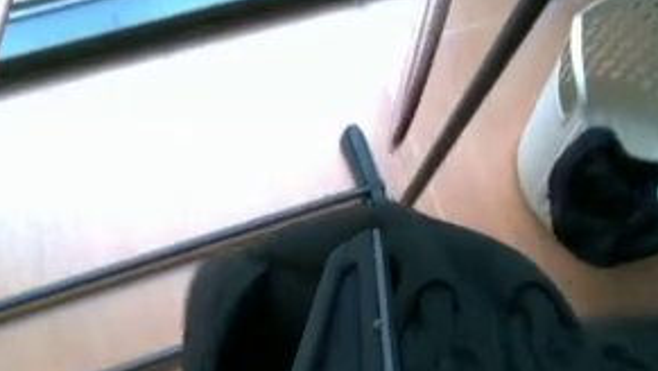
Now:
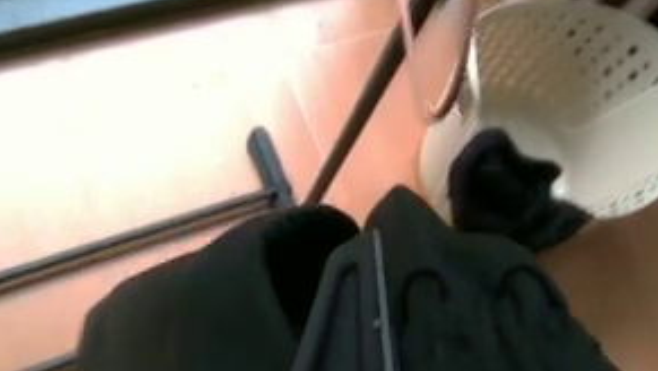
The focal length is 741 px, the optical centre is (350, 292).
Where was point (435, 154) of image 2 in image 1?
[534, 154]
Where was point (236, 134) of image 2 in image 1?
[329, 132]
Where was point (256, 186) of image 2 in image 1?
[349, 185]
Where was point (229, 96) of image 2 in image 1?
[325, 92]
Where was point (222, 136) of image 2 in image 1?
[316, 134]
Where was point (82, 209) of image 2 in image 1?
[179, 207]
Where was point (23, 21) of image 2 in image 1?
[126, 22]
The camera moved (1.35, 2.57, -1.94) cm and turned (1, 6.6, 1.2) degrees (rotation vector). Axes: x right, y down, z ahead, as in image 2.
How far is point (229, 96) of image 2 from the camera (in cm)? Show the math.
Match in image 1: (325, 92)
Lens distortion: small
With the camera's turn undone = (325, 92) rotated by (-1, -6.6, -1.2) degrees = (235, 105)
Parallax in y = 105 - 96 = 9 px, too small to triangulate
Depth by eye: about 140.8 cm
